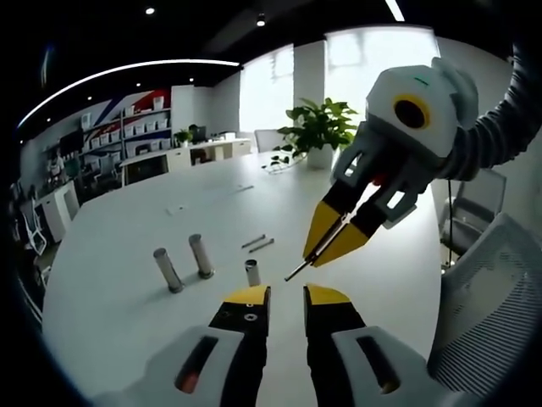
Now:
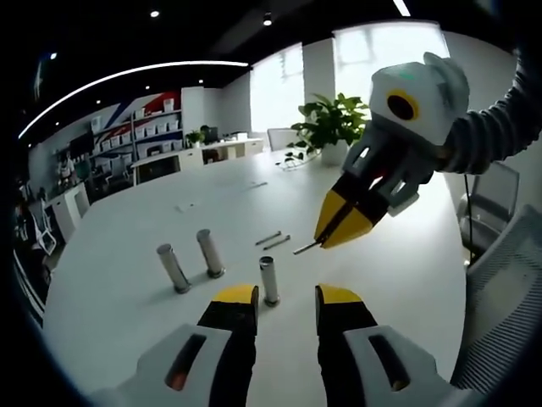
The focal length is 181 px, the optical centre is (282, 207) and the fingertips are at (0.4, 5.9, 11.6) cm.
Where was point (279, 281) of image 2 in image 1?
[264, 281]
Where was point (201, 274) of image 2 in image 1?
[192, 274]
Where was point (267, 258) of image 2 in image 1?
[251, 260]
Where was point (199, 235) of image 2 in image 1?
[191, 239]
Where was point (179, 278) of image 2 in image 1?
[173, 279]
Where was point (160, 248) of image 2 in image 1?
[156, 251]
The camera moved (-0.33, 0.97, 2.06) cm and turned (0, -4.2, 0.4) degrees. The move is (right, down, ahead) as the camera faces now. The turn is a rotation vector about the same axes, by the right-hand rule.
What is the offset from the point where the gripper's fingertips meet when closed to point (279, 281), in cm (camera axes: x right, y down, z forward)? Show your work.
In image 1: (264, 281)
Lens distortion: small
Without the rotation = (264, 281) rotated by (0, 4.2, -0.4) degrees = (278, 281)
Parallax in x = 278 - 279 = -1 px, too small to triangulate
Depth ~ 21.2 cm
Right of the camera ~ -0.3 cm
Down from the camera ~ 9.1 cm
Offset = (right, down, depth) - fingertips = (-0.3, 9.1, 21.2) - (0.4, 5.9, 11.6) = (-0.7, 3.2, 9.6) cm
Between the fingers? no
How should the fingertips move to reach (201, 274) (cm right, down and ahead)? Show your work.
In image 1: (192, 274)
Lens distortion: too large to triangulate
Depth ~ 22.0 cm
Right of the camera ~ -11.2 cm
Down from the camera ~ 9.2 cm
Offset = (right, down, depth) - fingertips = (-11.2, 9.2, 22.0) - (0.4, 5.9, 11.6) = (-11.6, 3.3, 10.4) cm
Between the fingers? no
